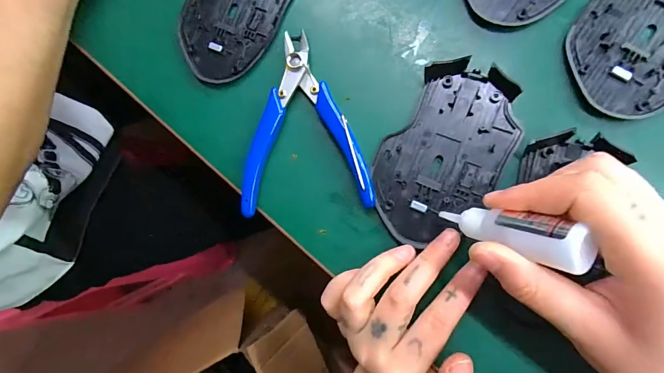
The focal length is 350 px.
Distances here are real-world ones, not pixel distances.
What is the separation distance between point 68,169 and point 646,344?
0.583 m

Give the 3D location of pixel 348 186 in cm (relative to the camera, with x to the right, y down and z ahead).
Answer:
(1.1, 0.0, 24.0)

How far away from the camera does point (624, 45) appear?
21.1cm

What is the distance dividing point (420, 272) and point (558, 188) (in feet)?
0.292

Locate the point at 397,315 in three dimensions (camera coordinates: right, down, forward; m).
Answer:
(0.038, 0.076, 0.208)

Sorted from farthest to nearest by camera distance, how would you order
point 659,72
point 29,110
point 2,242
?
1. point 2,242
2. point 29,110
3. point 659,72

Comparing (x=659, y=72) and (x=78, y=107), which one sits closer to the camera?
(x=659, y=72)

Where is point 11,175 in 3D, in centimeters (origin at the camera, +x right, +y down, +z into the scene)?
(-24.2, -0.8, 26.7)

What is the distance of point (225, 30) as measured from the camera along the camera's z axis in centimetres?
25.8

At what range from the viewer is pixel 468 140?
22.3 cm

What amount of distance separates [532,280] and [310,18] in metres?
0.212

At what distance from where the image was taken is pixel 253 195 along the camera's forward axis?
0.248 metres

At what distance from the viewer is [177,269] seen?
0.884 metres

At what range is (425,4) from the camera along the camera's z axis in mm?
238

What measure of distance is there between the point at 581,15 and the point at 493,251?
0.549 feet

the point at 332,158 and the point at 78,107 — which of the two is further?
the point at 78,107

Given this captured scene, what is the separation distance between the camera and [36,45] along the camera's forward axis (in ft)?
0.797

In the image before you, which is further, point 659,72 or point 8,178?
point 8,178

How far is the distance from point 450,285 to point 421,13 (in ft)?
0.587

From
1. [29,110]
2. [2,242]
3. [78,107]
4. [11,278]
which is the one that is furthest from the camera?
[78,107]

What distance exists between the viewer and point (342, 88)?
9.56 inches

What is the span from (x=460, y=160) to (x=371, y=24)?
0.111 meters

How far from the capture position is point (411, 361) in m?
0.206
